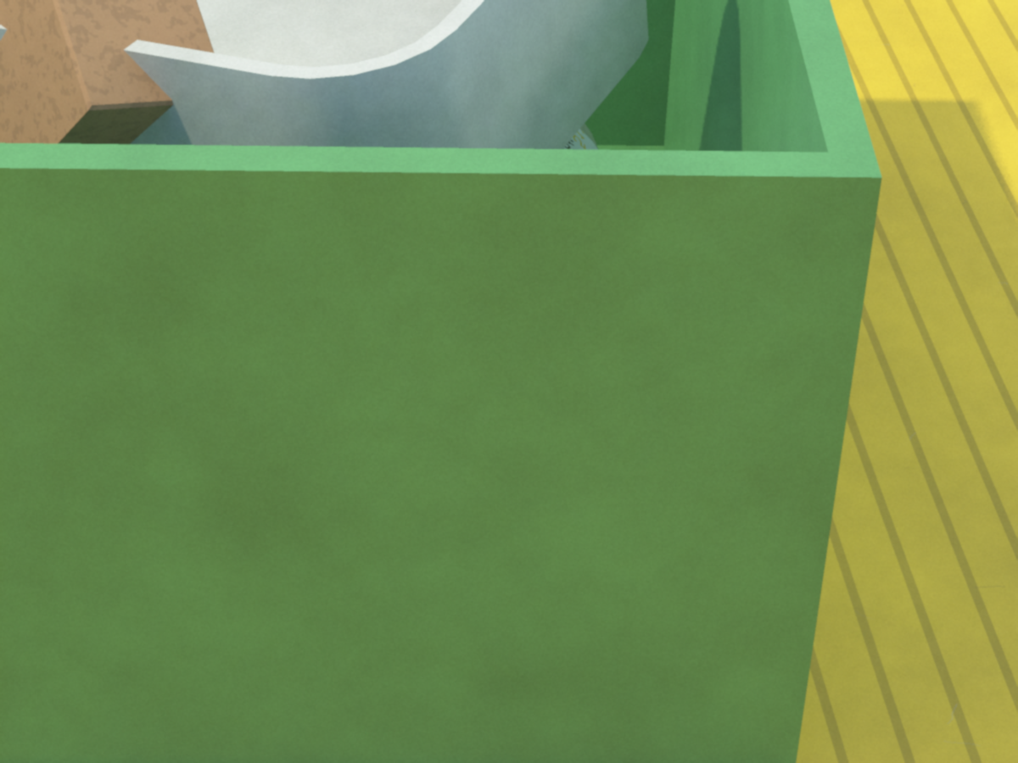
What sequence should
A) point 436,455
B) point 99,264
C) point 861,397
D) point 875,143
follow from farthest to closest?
point 875,143
point 861,397
point 436,455
point 99,264

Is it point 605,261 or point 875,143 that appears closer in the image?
point 605,261

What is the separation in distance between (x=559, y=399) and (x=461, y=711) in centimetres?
9.6

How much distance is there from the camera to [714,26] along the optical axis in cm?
65.0

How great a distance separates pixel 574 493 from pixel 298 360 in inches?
2.75

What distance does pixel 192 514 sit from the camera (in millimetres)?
504

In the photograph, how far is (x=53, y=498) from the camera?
501 millimetres

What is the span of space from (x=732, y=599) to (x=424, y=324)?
105 mm

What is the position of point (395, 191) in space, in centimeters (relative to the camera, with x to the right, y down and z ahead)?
(-2.3, -3.8, 45.5)

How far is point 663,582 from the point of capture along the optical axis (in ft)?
1.71

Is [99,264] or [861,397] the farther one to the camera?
[861,397]

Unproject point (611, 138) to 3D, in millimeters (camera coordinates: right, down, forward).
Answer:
(35, -84, 786)

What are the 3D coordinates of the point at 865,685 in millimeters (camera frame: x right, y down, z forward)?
(91, 78, 582)

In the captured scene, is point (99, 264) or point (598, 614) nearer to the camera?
point (99, 264)

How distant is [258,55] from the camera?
1.986 feet

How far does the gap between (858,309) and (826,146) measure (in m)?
0.04

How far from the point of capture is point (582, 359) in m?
0.48

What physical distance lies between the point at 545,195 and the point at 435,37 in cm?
5.7

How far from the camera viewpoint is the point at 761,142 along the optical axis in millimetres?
557

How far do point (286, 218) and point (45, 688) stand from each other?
0.14 m

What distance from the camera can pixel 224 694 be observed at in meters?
0.54

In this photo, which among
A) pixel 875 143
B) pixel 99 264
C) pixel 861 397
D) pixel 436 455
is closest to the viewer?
pixel 99 264

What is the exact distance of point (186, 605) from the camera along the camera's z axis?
0.52m
